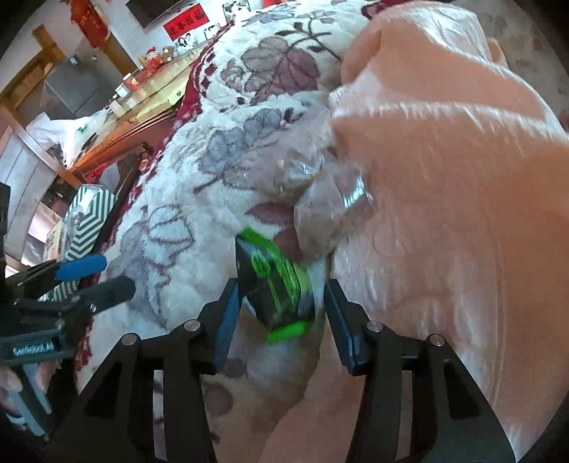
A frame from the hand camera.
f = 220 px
How far into the scene is the black-and-green snack packet @ [276, 285], counting from the camera? Roughly is fine.
Answer: 111 mm
For the log: distance between the black-and-green snack packet @ [276, 285] and the point at [366, 173]? Roughly is fine.
Answer: 86 mm
in the picture how much farther away the point at [282, 60] is than the point at [281, 407]
Roughly is fine.
Answer: 148 mm
Estimate depth: the point at [360, 384]. Roughly is fine.
Answer: 94 mm
What's the distance to the point at [153, 220] from the camera position? Roughly is fine.
Answer: 217 mm
Which is nearer to us in this shot, the point at [424, 142] or the point at [366, 173]?
Answer: The point at [424, 142]
